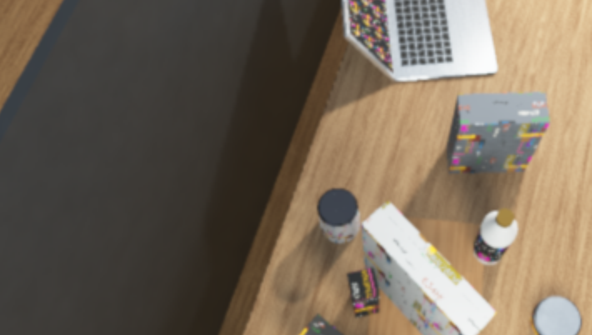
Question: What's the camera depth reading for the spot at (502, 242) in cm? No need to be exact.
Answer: 112

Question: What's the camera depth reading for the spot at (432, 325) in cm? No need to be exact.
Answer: 107

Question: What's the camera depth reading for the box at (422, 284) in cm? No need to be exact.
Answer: 95

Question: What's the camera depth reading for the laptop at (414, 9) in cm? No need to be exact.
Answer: 147

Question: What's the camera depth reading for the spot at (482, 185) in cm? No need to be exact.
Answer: 130

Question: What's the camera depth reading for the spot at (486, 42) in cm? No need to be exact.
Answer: 141

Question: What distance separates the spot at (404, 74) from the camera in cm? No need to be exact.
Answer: 141

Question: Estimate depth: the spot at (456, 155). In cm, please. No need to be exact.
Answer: 124

